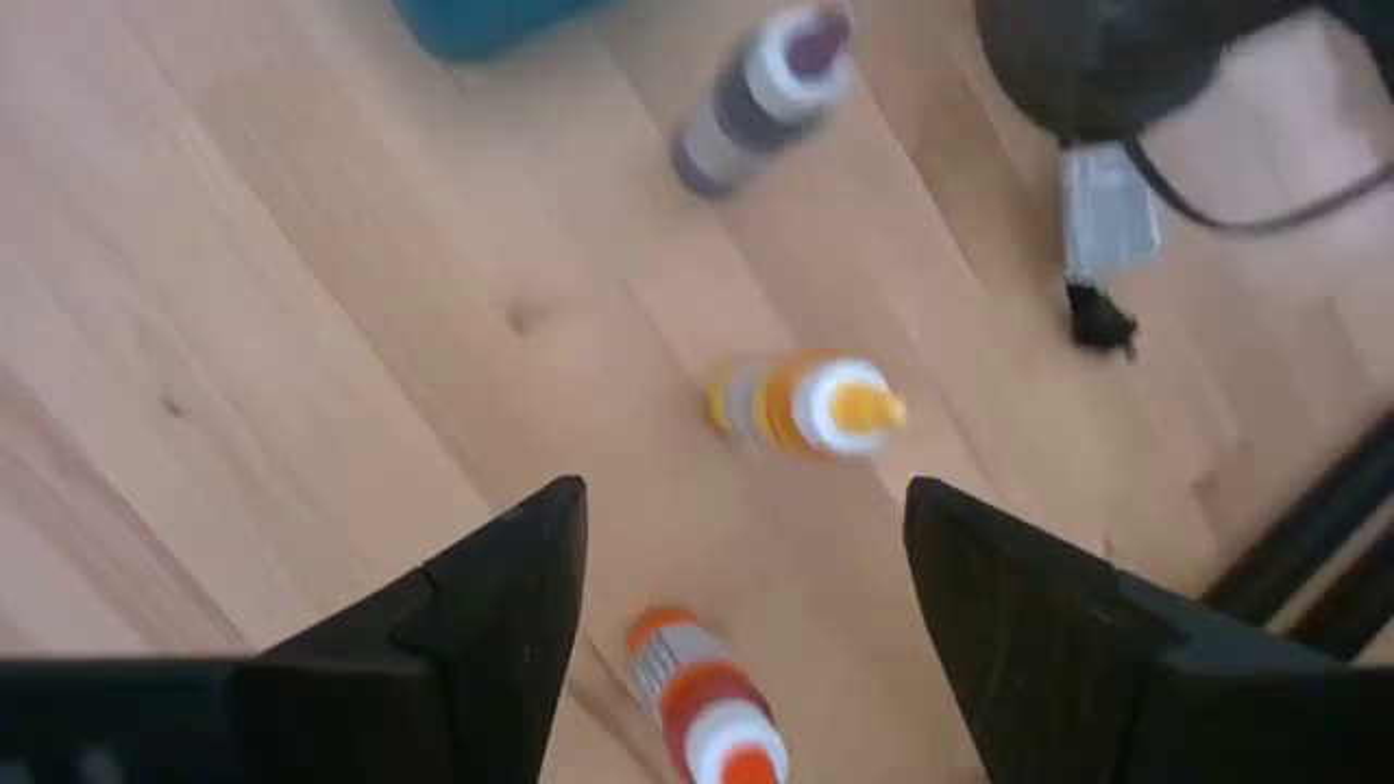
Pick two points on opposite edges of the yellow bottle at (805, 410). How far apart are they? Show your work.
True span: about 3.4 cm
Opposite edges: (798, 454), (815, 351)
Span in pixels = sqrt((815 - 798)^2 + (454 - 351)^2) = 104 px
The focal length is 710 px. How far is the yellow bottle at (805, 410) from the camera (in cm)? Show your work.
Depth = focal length * true span / span in pixels = 710 * 3.4 / 104 = 23.2 cm
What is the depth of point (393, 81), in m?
0.261
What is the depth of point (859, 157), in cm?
31.5
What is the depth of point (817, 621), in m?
0.312
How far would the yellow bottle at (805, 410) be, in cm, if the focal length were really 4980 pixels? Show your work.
Depth = focal length * true span / span in pixels = 4980 * 3.4 / 104 = 162.8 cm
